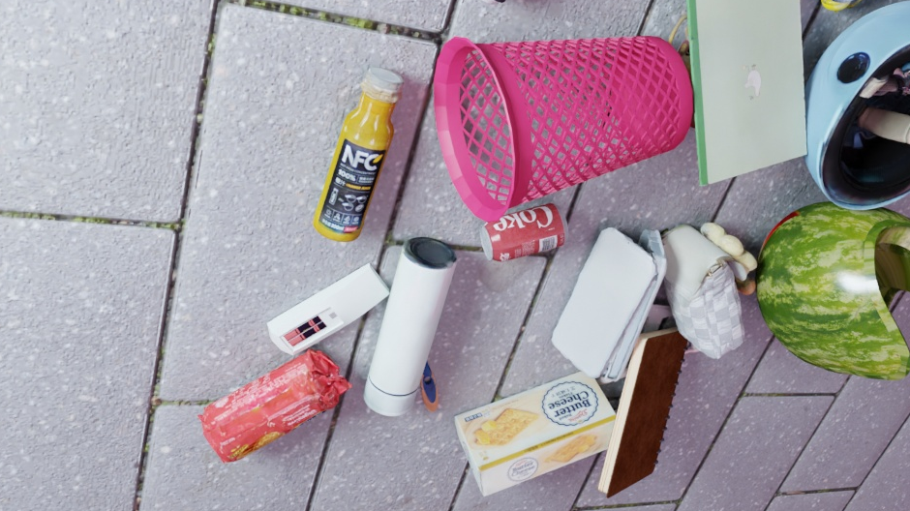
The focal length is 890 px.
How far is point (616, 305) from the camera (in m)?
1.10
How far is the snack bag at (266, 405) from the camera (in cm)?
105.2
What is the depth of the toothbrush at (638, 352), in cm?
130.5
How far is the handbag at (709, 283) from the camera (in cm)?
118.3
